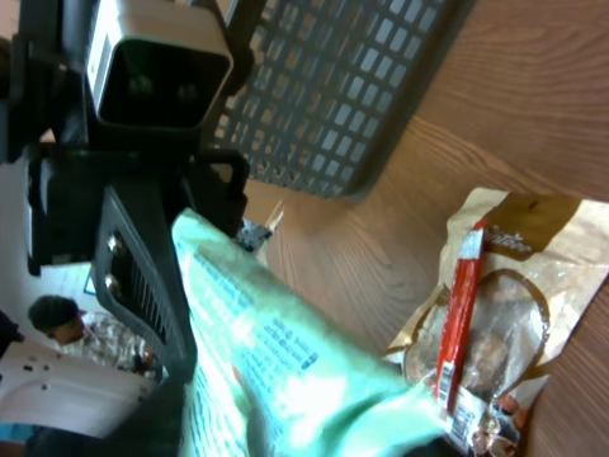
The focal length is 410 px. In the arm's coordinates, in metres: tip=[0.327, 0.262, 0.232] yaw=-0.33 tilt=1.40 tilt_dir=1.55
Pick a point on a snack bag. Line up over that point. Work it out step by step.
Snack bag: pixel (558, 239)
Going straight down, the gripper lands: right of the picture
Offset right in the picture ≈ -0.010 m
Offset up in the picture ≈ 0.161 m
Picture right, in the arm's axes = (cos(yaw), sin(yaw)) = (cos(-0.33), sin(-0.33)) = (0.946, -0.324)
Picture up, in the arm's axes = (-sin(yaw), cos(yaw)) = (0.324, 0.946)
Move = offset right * picture right + offset up * picture up = -0.010 * (0.946, -0.324) + 0.161 * (0.324, 0.946) = (0.043, 0.156) m
Goal = tip + move = (0.327, 0.262) + (0.043, 0.156) = (0.370, 0.418) m
Length of the move = sqrt(0.043^2 + 0.156^2) = 0.162 m
Lined up to begin with (within 0.02 m)? 0.162 >= 0.02, so no
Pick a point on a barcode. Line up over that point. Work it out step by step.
Barcode: pixel (445, 380)
Going straight down, the gripper lands: right of the picture
Offset right in the picture ≈ -0.123 m
Offset up in the picture ≈ 0.096 m
Picture right, in the arm's axes = (cos(yaw), sin(yaw)) = (cos(-0.33), sin(-0.33)) = (0.946, -0.324)
Picture up, in the arm's axes = (-sin(yaw), cos(yaw)) = (0.324, 0.946)
Move = offset right * picture right + offset up * picture up = -0.123 * (0.946, -0.324) + 0.096 * (0.324, 0.946) = (-0.085, 0.131) m
Goal = tip + move = (0.327, 0.262) + (-0.085, 0.131) = (0.242, 0.393) m
Length of the move = sqrt((-0.085)^2 + 0.131^2) = 0.156 m
Lined up to begin with (within 0.02 m)? 0.156 >= 0.02, so no
